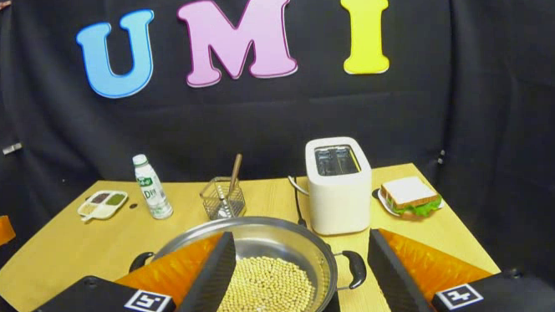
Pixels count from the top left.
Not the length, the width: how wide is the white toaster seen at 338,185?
The white toaster seen at 338,185: about 122 mm.
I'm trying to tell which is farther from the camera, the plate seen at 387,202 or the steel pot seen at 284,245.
The plate, I'd say.
